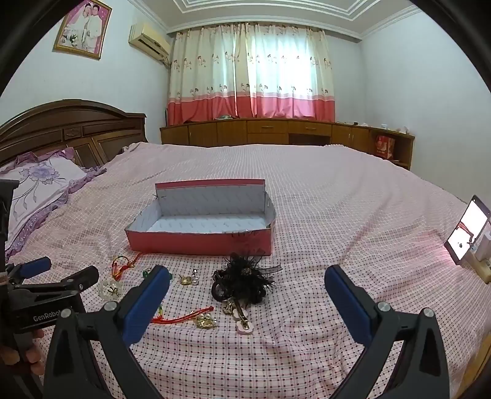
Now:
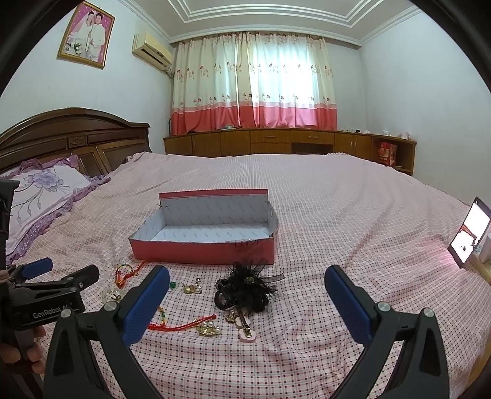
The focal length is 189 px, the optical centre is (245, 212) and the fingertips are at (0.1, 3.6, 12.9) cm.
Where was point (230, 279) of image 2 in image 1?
[227, 270]
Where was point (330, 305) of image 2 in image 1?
[327, 297]
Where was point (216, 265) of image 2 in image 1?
[213, 256]
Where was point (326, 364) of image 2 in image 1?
[323, 357]
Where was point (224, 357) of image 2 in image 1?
[222, 349]
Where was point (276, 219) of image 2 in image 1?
[273, 209]
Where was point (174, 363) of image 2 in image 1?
[172, 356]
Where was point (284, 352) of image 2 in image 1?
[282, 345]
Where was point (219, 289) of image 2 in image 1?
[216, 280]
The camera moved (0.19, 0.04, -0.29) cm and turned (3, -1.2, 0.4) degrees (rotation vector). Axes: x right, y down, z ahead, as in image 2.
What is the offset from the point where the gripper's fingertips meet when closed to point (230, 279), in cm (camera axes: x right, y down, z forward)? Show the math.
In image 1: (227, 270)
Lens distortion: small
Without the rotation = (227, 270) rotated by (-3, 1.2, -0.4) degrees = (231, 281)
Disparity in y = 281 − 279 = 2 px, too small to triangulate
Depth by eye ≈ 24.1 cm
Right of the camera ≈ -2.0 cm
Down from the camera ≈ 8.8 cm
Offset = (right, down, depth) − fingertips = (-2.0, 8.8, 24.1) − (0.1, 3.6, 12.9) = (-2.1, 5.2, 11.2) cm
Would the fingertips close on that exact spot? no
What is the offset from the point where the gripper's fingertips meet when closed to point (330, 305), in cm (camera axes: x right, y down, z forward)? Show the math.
In image 1: (327, 297)
Lens distortion: too large to triangulate
Depth by eye ≈ 19.8 cm
Right of the camera ≈ 10.6 cm
Down from the camera ≈ 11.5 cm
Offset = (right, down, depth) − fingertips = (10.6, 11.5, 19.8) − (0.1, 3.6, 12.9) = (10.5, 7.9, 6.9) cm
Would the fingertips close on that exact spot? no
